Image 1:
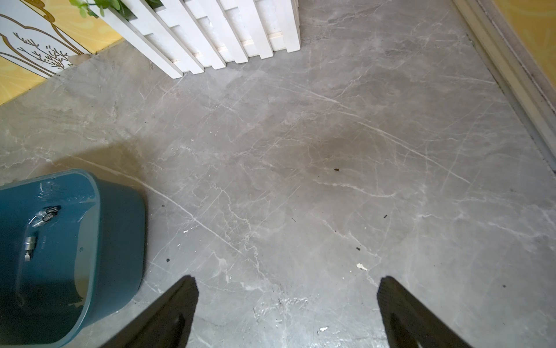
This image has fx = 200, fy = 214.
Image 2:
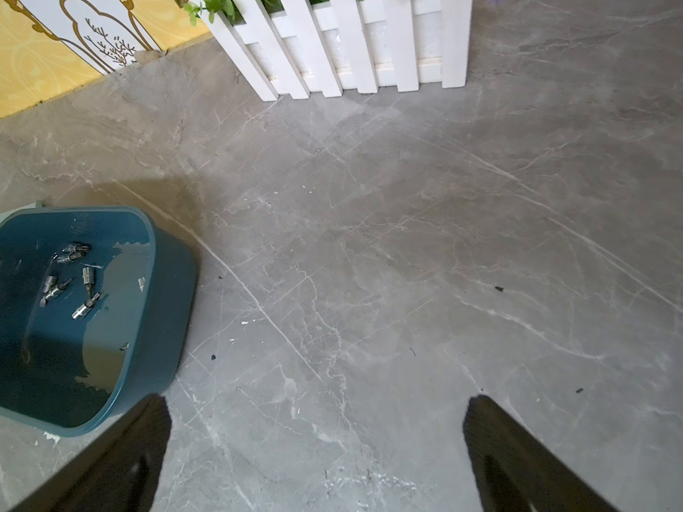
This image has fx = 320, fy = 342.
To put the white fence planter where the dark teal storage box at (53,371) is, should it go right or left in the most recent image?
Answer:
left
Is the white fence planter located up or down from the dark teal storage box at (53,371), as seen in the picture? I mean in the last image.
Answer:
up
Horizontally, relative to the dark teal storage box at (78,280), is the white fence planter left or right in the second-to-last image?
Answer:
right
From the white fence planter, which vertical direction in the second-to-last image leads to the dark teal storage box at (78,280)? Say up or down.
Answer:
down
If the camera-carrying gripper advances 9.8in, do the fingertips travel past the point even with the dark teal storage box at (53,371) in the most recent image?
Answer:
yes
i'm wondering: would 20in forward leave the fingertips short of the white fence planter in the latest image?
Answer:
no
